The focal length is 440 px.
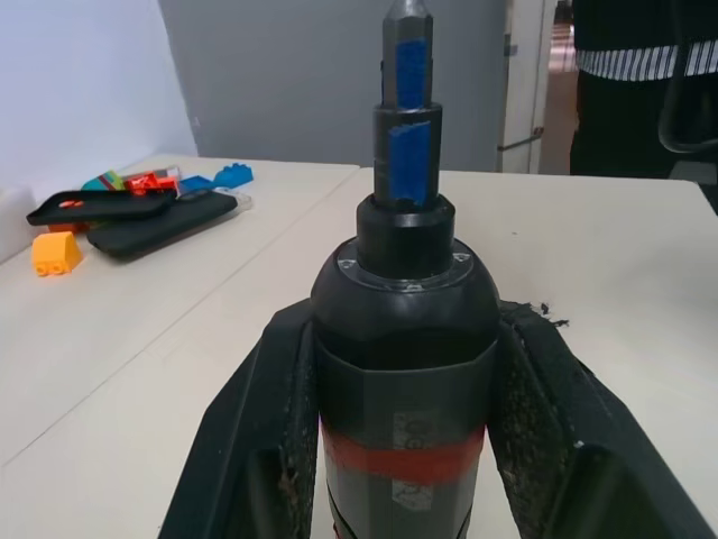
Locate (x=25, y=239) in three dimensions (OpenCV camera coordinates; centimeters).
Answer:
(-37.7, -3.7, 49.3)

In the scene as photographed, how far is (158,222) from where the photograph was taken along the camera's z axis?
0.481m

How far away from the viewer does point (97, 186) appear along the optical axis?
564 mm

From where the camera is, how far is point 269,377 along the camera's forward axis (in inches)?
2.65

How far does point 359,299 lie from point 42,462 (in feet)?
0.864

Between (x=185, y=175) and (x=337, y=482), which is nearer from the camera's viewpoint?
(x=337, y=482)

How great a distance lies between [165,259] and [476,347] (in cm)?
42.4

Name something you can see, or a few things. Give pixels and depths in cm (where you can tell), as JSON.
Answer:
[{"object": "small yellow block", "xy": [55, 253], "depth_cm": 43.4}, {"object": "black phone case", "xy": [102, 207]}]

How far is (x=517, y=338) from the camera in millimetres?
75

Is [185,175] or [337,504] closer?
[337,504]

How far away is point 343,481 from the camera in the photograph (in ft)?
0.286

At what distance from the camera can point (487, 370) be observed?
0.076 meters

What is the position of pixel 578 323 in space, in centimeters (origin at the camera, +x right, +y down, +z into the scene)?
(15.1, 3.6, 30.1)

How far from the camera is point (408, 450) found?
7.7cm

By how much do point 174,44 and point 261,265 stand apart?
1.867 ft

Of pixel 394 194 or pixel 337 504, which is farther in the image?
pixel 337 504

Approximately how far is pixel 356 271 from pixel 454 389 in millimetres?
25

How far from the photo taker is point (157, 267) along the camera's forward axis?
0.427m
